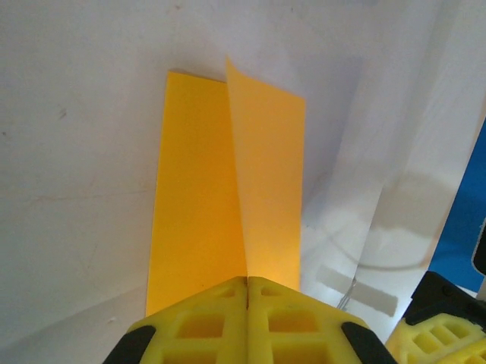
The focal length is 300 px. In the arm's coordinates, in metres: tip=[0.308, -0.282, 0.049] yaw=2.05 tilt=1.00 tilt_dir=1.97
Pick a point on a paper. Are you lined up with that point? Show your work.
Paper: pixel (228, 182)
Where the gripper would land if it went straight down: (178, 256)
Gap right in the image ≈ 0.031 m
Gap up in the image ≈ 0.017 m
Image right, in the arm's axes = (cos(yaw), sin(yaw)) = (cos(2.05), sin(2.05)) = (-0.461, 0.887)
Image up, in the arm's axes = (-sin(yaw), cos(yaw)) = (-0.887, -0.461)
Move = gap right · image right + gap up · image up = 0.031 · (-0.461, 0.887) + 0.017 · (-0.887, -0.461) = (-0.029, 0.020) m
Goal = tip + move = (0.308, -0.282) + (-0.029, 0.020) = (0.279, -0.262) m
Length of the move = √((-0.029)² + 0.020²) = 0.035 m
Lined up (within 0.02 m)? 0.035 ≥ 0.02, so no
